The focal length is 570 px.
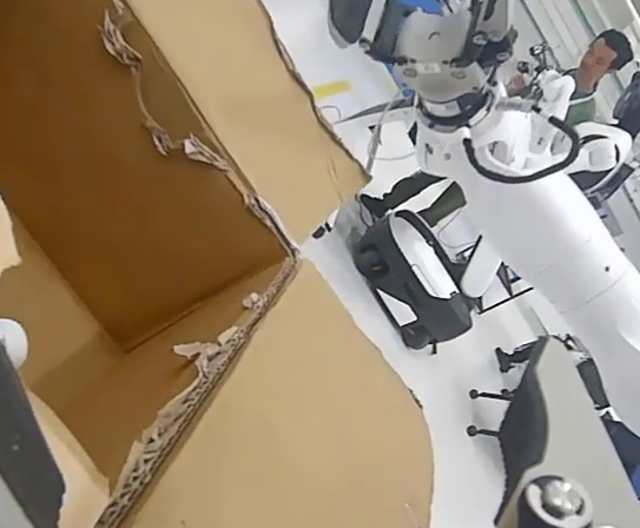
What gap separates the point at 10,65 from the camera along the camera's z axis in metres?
0.332

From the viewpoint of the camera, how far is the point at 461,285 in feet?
9.856

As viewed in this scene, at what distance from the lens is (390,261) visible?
9.227ft

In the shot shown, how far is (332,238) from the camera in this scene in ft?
9.533

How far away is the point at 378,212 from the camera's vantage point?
3337 millimetres

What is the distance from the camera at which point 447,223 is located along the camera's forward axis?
3.287m

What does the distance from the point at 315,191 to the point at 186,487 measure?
261 mm

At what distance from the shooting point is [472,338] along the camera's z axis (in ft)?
13.490

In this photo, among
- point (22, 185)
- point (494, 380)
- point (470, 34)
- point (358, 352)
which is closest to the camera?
point (358, 352)

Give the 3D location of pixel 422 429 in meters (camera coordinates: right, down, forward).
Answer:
(0.058, 0.094, 0.318)

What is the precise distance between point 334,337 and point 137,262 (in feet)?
0.483

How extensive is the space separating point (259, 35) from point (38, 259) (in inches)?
8.73

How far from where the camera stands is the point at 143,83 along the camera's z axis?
0.321 meters

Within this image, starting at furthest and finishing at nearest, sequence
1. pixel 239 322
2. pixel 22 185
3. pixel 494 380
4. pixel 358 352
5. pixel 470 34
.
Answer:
pixel 494 380 > pixel 470 34 > pixel 22 185 > pixel 358 352 > pixel 239 322

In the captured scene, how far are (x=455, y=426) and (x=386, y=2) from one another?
9.624ft

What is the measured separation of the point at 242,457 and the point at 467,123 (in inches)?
15.78

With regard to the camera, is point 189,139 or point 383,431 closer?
point 383,431

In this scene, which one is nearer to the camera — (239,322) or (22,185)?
(239,322)

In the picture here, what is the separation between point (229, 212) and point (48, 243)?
0.459ft

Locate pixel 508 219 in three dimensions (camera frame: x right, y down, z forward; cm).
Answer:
(18.1, -4.2, 56.9)

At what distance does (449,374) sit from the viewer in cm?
338.9

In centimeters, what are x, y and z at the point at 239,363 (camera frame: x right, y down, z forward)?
(-3.2, 4.0, 22.3)
